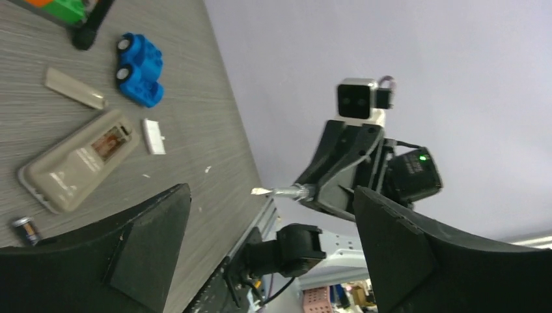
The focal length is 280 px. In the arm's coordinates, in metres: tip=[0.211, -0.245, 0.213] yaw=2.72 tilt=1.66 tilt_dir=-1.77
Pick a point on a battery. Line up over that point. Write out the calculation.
Battery: at (25, 229)
Where the gripper would land: (1, 274)
Offset right in the image ≈ -0.012 m, after correcting for the viewing angle (in raw pixels, the point is right of the landing spot)
Offset up in the image ≈ 0.026 m
Image right, in the arm's axes = (cos(yaw), sin(yaw)) = (cos(2.72), sin(2.72)) = (-0.912, 0.409)
Image up, in the arm's axes = (-sin(yaw), cos(yaw)) = (-0.409, -0.912)
Move = offset right × image right + offset up × image up = -0.012 × (-0.912, 0.409) + 0.026 × (-0.409, -0.912) = (0.000, -0.029) m
New position = tip + move = (0.211, -0.245) + (0.000, -0.029) = (0.211, -0.274) m
Length of the move = √(0.000² + (-0.029)²) = 0.029 m
Lined up before moving (within 0.02 m)? 0.029 ≥ 0.02, so no
